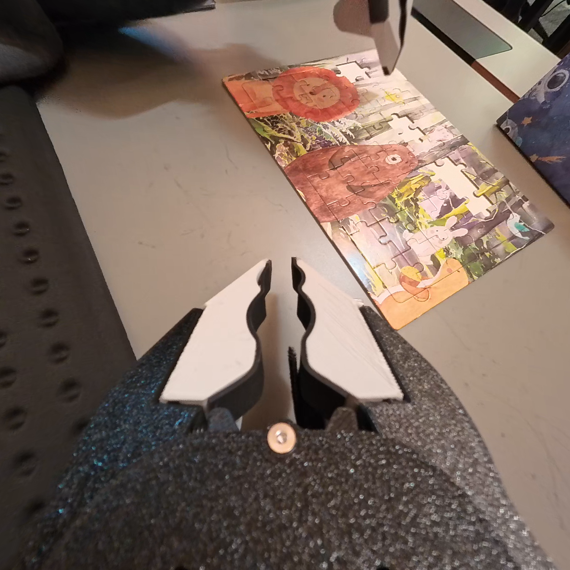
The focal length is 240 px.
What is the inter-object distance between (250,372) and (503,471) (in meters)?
0.193

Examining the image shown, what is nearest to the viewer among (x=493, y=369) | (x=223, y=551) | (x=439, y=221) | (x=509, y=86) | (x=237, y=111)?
(x=223, y=551)

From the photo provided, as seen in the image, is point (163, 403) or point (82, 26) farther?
point (82, 26)

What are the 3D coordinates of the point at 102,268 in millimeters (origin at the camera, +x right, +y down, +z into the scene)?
(-127, -11, 166)

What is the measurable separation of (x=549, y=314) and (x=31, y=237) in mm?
384

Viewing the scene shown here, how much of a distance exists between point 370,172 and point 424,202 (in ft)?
0.193

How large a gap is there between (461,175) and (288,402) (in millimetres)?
275

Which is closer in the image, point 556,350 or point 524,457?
point 524,457

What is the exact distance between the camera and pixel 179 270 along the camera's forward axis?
173 millimetres

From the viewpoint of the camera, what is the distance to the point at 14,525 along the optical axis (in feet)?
0.333

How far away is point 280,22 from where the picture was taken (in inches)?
12.11

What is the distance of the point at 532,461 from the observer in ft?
0.511

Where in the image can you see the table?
(172,197)

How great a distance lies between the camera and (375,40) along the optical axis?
0.218m

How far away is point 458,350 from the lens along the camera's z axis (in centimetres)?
17.7

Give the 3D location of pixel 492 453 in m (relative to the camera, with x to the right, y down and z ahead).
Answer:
(0.134, 0.109, 0.154)

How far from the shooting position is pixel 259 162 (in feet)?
0.720

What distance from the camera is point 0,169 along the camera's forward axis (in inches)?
6.33
